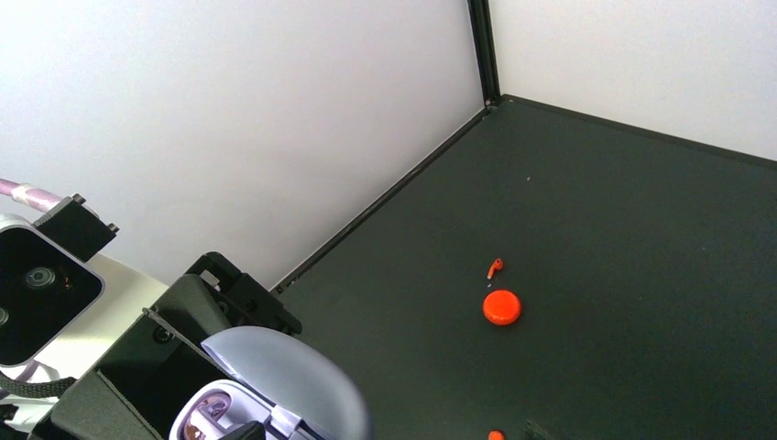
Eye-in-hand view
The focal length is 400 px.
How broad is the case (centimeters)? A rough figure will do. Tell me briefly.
I'd estimate 5 cm.
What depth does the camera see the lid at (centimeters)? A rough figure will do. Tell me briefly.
11 cm.
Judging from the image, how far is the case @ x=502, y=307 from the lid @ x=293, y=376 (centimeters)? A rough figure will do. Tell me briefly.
Roughly 47 cm.
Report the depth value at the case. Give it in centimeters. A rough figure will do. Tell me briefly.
Estimated at 54 cm.
